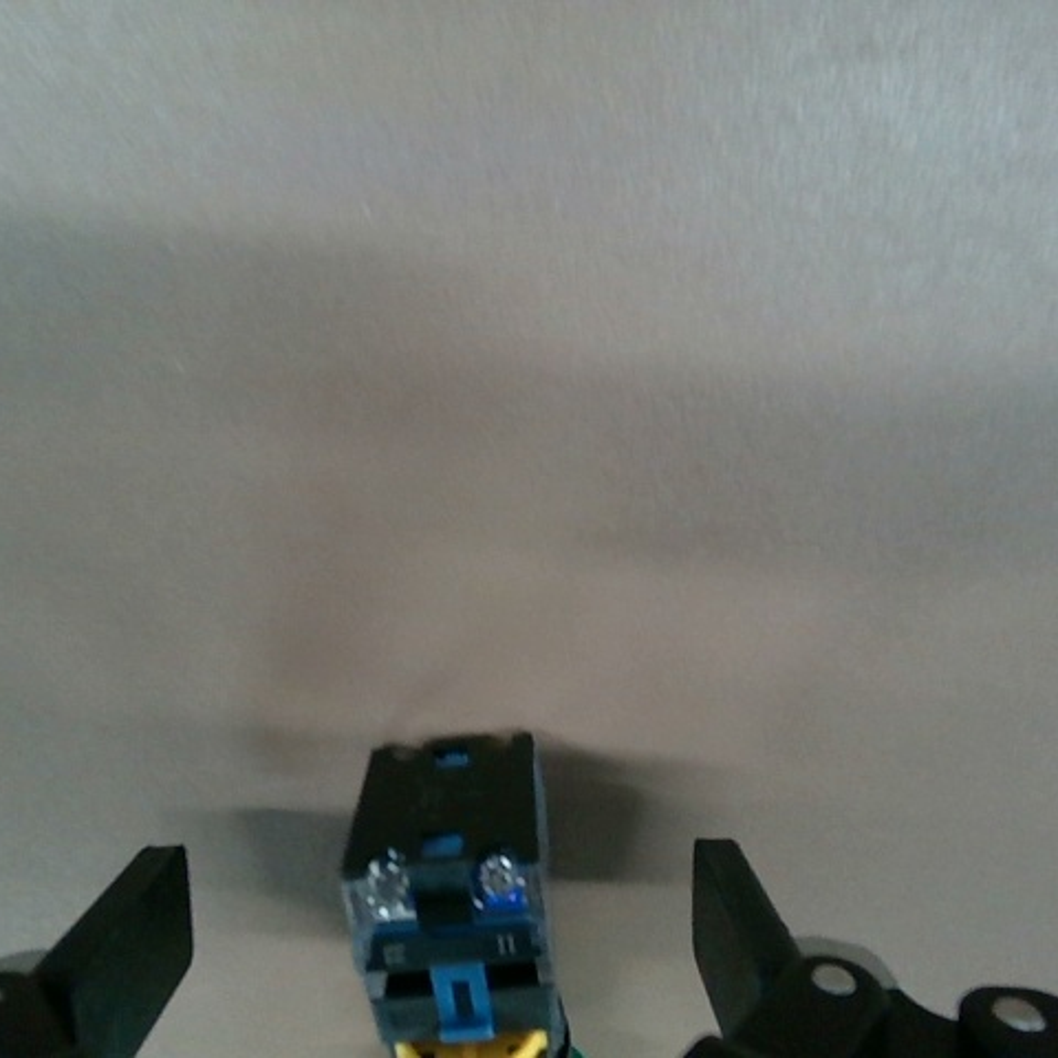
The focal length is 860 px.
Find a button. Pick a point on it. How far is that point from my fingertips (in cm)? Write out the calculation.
Where the fingertips would meet: pixel (447, 861), depth ≈ 16.4 cm
Button: pixel (450, 893), depth ≈ 12.2 cm
Forward = object depth - fingertip depth = 12.2 - 16.4 = -4.2 cm
Right of the fingertips ≈ 0.3 cm
Down from the fingertips ≈ -1.1 cm
Straight-line distance = sqrt(forward^2 + right^2 + down^2) = sqrt((-4.2)^2 + 0.3^2 + (-1.1)^2) = 4.4 cm
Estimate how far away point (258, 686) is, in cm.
14.7
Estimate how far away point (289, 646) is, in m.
0.145
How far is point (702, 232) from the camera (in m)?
0.123
